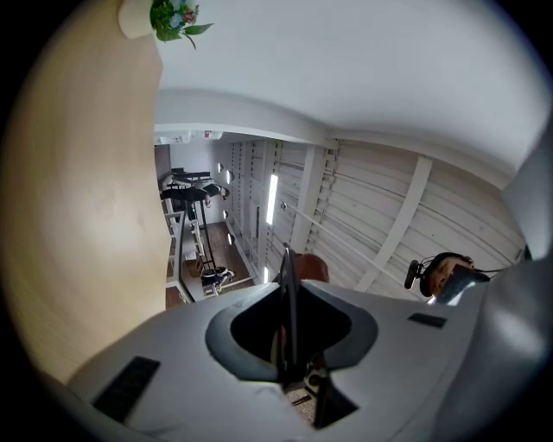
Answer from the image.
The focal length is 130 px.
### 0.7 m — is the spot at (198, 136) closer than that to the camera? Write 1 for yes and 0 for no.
0

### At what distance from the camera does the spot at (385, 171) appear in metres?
1.44 m

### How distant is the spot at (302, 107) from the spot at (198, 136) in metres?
1.49 m

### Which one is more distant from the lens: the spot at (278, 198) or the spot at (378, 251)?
the spot at (278, 198)

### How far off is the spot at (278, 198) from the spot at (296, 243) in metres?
1.40 m

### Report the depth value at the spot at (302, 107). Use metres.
1.00 m

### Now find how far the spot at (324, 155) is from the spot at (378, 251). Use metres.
1.81 m

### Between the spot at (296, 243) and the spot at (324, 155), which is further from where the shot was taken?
the spot at (296, 243)

